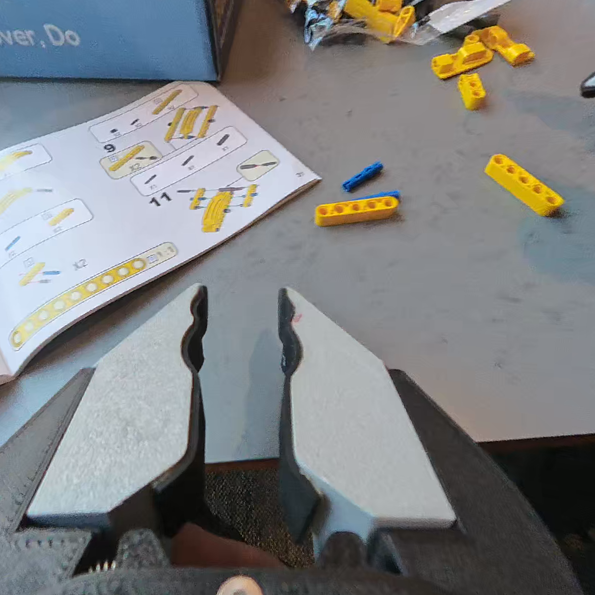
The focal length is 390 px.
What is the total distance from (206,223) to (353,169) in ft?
0.283

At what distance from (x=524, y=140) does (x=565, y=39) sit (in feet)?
0.312

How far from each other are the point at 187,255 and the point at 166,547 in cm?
12.8

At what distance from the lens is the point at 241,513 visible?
2.373 ft

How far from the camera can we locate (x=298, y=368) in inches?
3.72

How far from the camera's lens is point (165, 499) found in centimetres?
6.3

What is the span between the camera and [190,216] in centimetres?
20.6

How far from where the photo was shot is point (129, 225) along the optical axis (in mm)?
197

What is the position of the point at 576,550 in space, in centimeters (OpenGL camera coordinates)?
(14.7, -13.8, -22.6)

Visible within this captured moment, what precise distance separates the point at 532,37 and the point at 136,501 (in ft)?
1.120

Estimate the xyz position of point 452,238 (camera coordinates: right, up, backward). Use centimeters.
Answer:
(7.1, 2.7, -20.7)

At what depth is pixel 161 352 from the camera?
94mm

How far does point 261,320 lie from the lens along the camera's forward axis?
18.2 centimetres

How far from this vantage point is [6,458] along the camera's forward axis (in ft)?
0.208

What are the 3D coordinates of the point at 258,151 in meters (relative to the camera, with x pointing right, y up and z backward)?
(-0.026, 0.083, -0.233)

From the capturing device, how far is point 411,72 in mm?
269

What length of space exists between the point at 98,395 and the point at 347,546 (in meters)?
0.058
